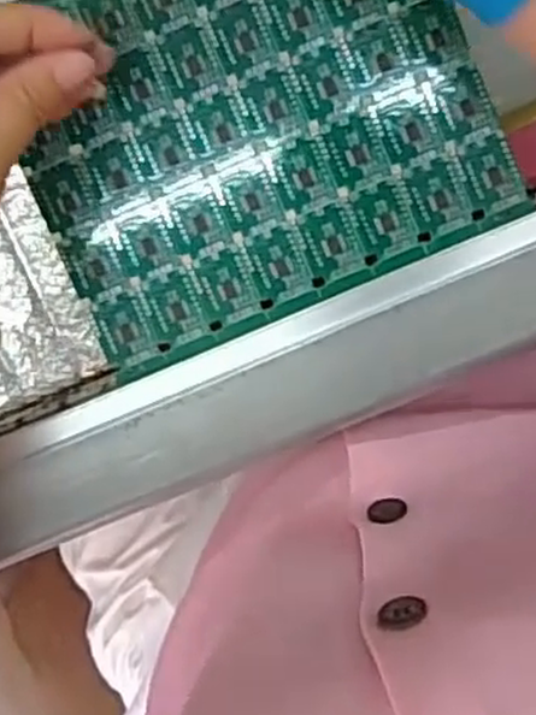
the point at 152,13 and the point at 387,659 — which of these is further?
the point at 152,13

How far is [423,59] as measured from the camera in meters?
0.330

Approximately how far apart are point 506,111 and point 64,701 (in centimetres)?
55.2

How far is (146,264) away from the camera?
0.351m

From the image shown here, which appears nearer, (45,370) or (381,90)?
(381,90)

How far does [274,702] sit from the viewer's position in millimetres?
278

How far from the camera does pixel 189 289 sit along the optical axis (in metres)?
0.353

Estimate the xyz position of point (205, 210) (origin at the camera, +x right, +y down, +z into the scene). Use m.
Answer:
(-0.024, -0.057, 0.345)

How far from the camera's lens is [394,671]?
0.268 m

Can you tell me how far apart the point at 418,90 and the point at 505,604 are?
18.1 centimetres

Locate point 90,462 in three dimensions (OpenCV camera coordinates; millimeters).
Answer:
(-70, 40, 362)

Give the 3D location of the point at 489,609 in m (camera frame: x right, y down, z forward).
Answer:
(0.066, 0.075, 0.284)

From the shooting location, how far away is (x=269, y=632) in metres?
0.307

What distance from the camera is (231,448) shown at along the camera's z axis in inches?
13.81

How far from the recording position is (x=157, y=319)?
13.99 inches

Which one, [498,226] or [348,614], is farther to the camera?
[498,226]

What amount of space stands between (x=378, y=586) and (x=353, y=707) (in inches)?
1.79

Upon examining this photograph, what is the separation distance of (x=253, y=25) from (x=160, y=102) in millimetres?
46

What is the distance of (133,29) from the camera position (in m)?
0.330

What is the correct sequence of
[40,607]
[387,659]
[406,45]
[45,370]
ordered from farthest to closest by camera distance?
[40,607] → [45,370] → [406,45] → [387,659]

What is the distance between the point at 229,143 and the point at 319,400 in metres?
0.103

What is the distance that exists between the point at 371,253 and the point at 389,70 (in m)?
0.070

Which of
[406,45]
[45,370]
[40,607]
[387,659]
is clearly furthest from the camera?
[40,607]
